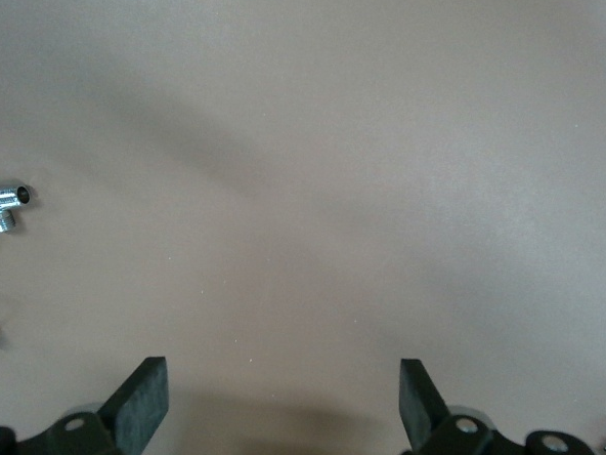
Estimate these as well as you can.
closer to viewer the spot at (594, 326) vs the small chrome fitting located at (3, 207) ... The small chrome fitting located at (3, 207)
